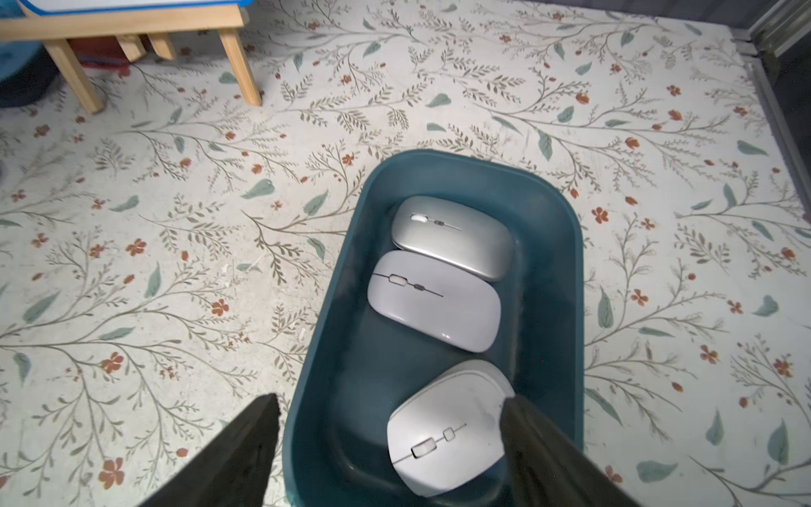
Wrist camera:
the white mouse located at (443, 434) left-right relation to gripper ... Right
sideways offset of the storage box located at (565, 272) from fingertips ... Right 12.4 centimetres
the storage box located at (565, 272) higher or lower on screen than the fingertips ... Higher
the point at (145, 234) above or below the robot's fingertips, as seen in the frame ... Above
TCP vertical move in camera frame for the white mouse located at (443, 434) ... Down
